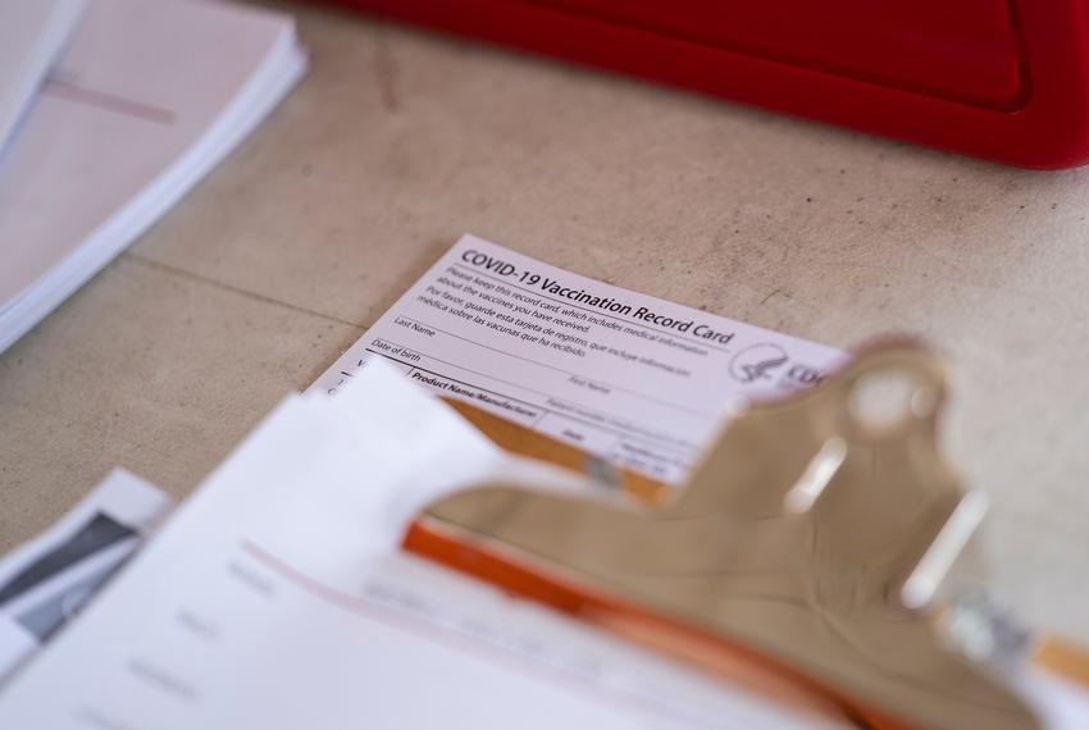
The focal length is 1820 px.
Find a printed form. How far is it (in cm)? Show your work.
Position in the image: (579, 357)
Edges: (376, 323), (818, 381)
Size in the image = √((818 - 376)² + (381 - 323)²) = 446 px
Real size ≈ 10.2 cm
Distance = focal length × real size / size in the image = 1820 × 10.2 / 446 = 41.6 cm
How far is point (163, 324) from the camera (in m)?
0.451
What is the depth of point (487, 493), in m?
0.359
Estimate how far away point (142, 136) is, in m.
0.486
